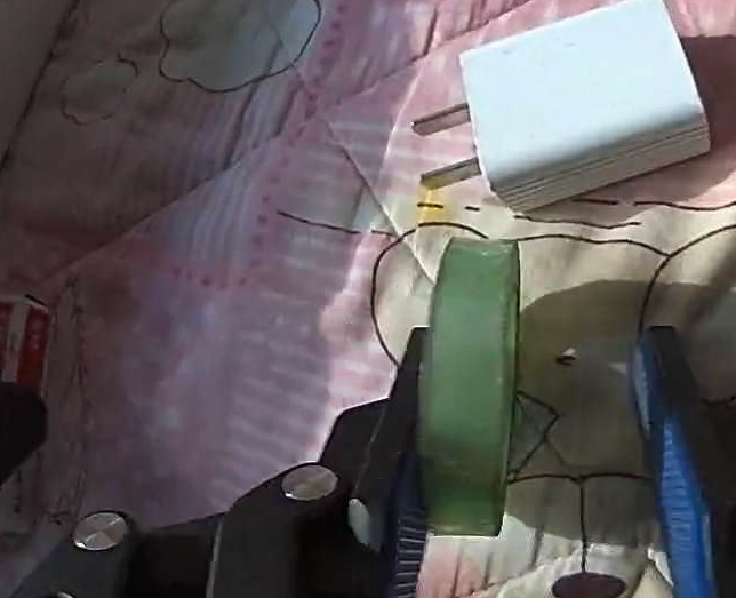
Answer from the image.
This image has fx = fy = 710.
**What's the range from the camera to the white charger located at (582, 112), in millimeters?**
Roughly 118 mm.

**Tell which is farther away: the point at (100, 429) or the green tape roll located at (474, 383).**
The point at (100, 429).

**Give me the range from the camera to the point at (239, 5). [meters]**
Roughly 0.198 m.

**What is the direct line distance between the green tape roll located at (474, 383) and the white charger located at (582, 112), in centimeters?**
Roughly 5.4 cm.

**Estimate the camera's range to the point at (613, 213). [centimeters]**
Roughly 12.9 cm.

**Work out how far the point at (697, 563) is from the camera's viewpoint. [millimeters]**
Roughly 71 mm.

